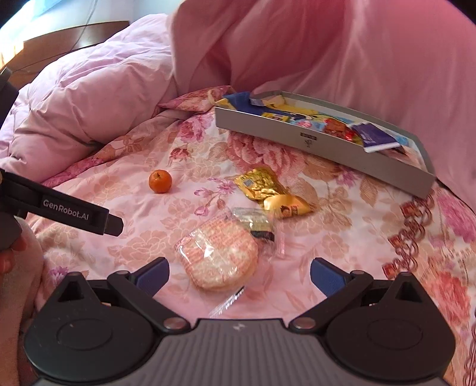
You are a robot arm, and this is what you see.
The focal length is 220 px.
The span of the round cake from edge to edge is 71 millimetres.
Between the round cake and the tangerine, the one closer to the camera is the round cake.
The pale pink quilt at pixel (366, 224) lies at roughly 264 millimetres from the camera.
